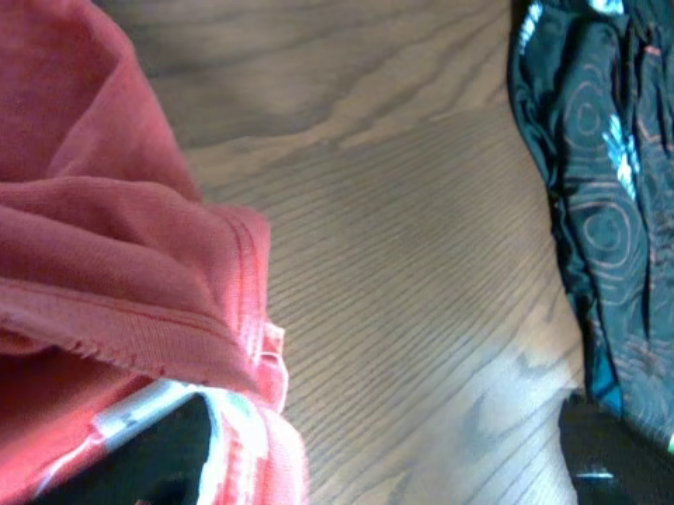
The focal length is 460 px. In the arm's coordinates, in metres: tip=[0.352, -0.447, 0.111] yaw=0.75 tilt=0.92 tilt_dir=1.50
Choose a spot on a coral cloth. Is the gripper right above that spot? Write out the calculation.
Coral cloth: at (100, 274)
Spot straight below the gripper: (177, 362)
Offset right in the picture ≈ -0.046 m
Offset up in the picture ≈ 0.028 m
Picture right, in the arm's axes = (cos(yaw), sin(yaw)) = (cos(0.75), sin(0.75)) = (0.732, 0.682)
Picture up, in the arm's axes = (-sin(yaw), cos(yaw)) = (-0.682, 0.732)
Move = offset right * picture right + offset up * picture up = -0.046 * (0.732, 0.682) + 0.028 * (-0.682, 0.732) = (-0.053, -0.011) m
New position = tip + move = (0.352, -0.447) + (-0.053, -0.011) = (0.299, -0.458) m
Length of the move = sqrt((-0.053)^2 + (-0.011)^2) = 0.054 m
Lined up (within 0.02 m)? 0.054 >= 0.02, so no
